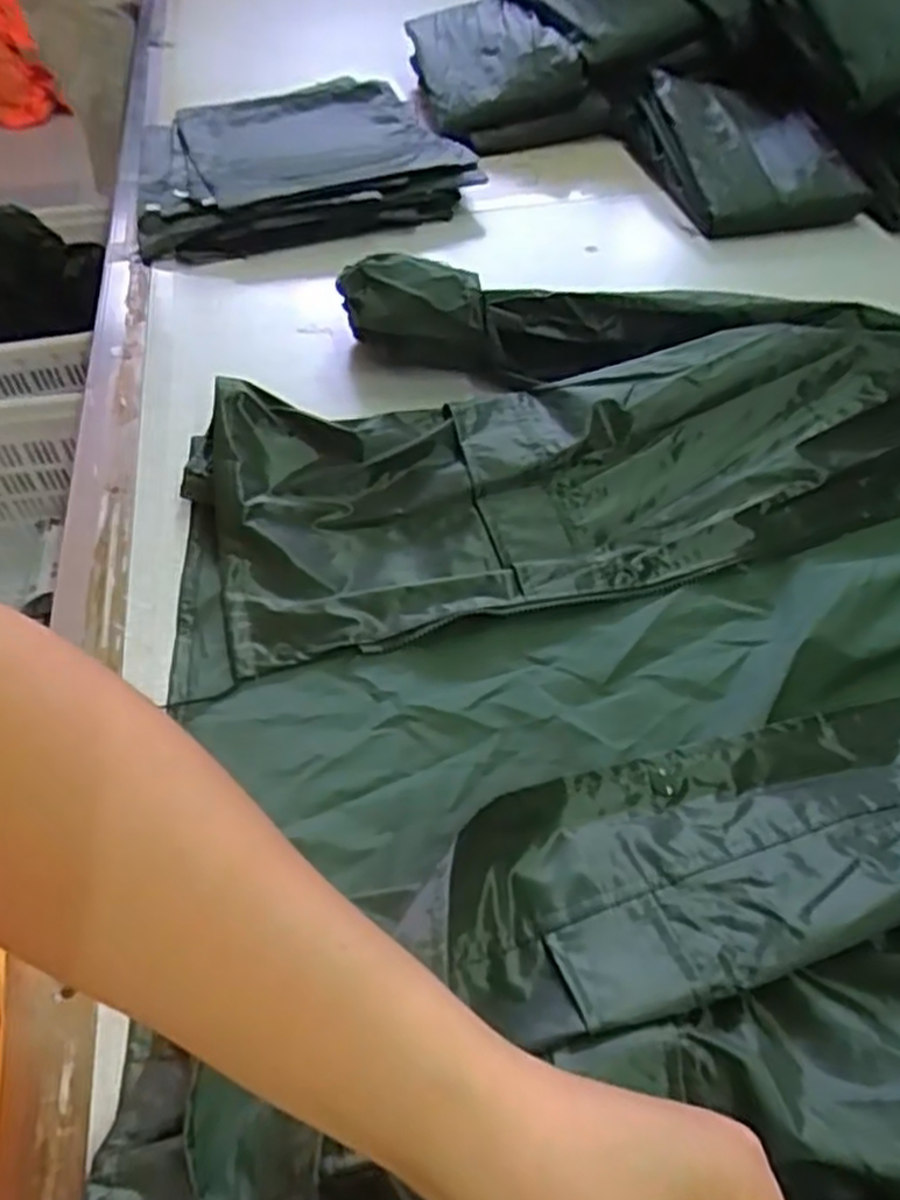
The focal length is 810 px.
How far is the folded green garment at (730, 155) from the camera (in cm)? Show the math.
Edge pixels: (659, 70), (804, 229)
Real size ~ 25.9 cm
Apparent size = sqrt((804 - 659)**2 + (229 - 70)**2) = 215 px
Depth = focal length * real size / apparent size = 810 * 25.9 / 215 = 97.6 cm
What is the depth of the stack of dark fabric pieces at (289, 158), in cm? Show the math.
Edge pixels: (136, 222), (477, 160)
Real size ~ 41.7 cm
Apparent size = sqrt((477 - 136)**2 + (222 - 160)**2) = 347 px
Depth = focal length * real size / apparent size = 810 * 41.7 / 347 = 97.3 cm
